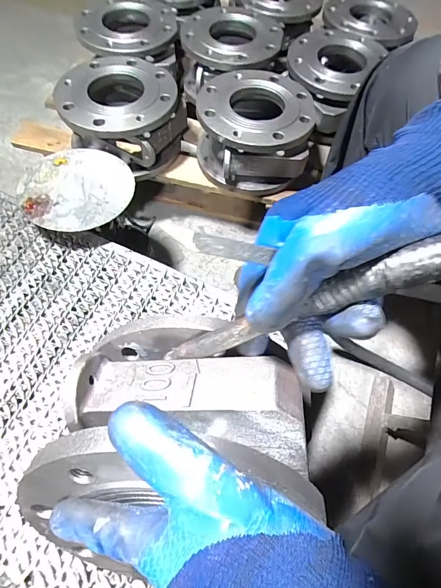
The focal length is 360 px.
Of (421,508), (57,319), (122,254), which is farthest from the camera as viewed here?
(122,254)

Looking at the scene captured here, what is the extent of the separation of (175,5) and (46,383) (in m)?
0.827

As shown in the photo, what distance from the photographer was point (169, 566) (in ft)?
0.542

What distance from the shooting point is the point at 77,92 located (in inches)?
24.27

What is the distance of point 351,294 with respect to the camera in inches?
7.39

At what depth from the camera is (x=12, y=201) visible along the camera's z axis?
563 millimetres

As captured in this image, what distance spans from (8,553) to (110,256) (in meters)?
0.361

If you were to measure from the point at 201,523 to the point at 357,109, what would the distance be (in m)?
0.436

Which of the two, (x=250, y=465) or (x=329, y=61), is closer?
(x=250, y=465)

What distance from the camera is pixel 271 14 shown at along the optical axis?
2.698 ft

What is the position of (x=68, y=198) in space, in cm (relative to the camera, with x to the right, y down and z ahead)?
(-22.0, -13.9, 52.2)

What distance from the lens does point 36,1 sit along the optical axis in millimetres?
1260

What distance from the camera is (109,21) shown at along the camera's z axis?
0.730 metres

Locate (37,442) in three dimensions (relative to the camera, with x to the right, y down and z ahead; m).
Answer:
(-0.207, 0.168, 0.409)

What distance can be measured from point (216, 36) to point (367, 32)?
34.7cm

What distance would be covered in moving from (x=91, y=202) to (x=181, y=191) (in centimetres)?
32.9

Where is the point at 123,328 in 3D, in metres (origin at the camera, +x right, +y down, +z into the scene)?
(-0.076, 0.027, 0.282)

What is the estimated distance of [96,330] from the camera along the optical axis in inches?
18.80

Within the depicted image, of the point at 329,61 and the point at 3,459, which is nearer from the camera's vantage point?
the point at 3,459

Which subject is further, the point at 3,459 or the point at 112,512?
the point at 3,459

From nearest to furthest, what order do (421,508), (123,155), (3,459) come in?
(421,508) < (3,459) < (123,155)

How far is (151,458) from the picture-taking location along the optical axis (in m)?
0.171

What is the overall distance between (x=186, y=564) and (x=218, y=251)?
0.152 metres
